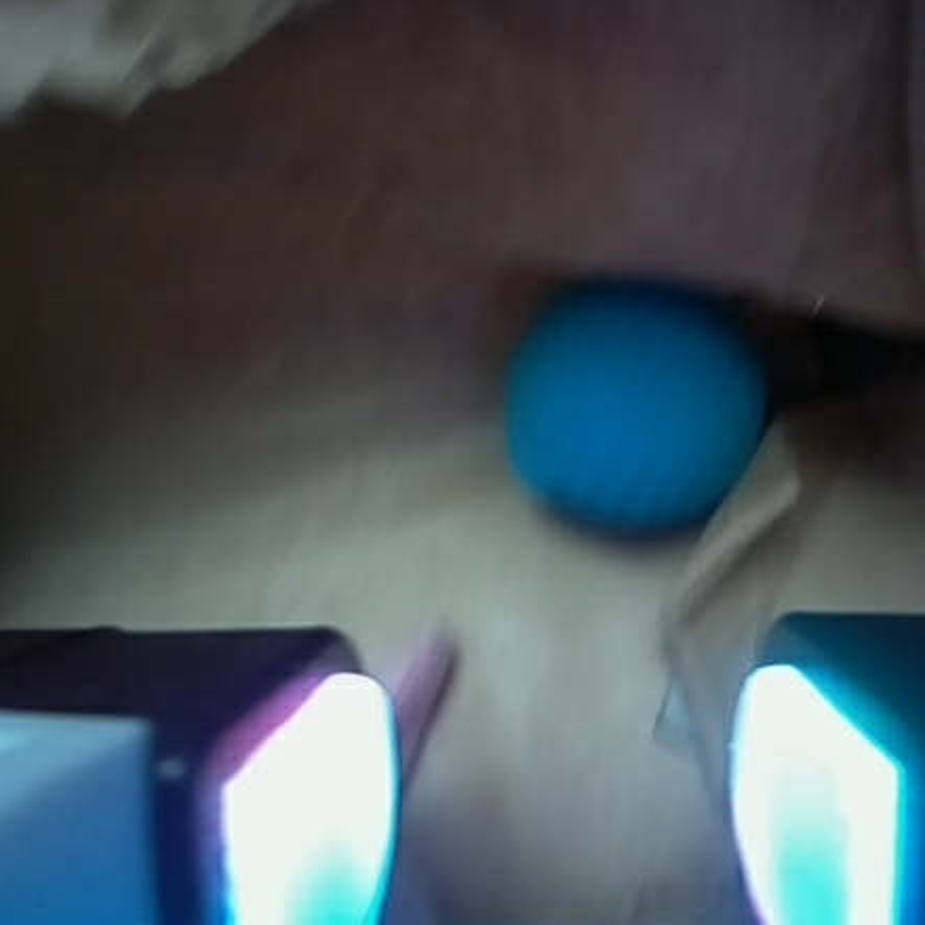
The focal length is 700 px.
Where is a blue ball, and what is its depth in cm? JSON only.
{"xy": [639, 388], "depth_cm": 10.7}
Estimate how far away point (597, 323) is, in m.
0.110
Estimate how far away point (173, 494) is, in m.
0.125
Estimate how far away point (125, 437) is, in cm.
12.2
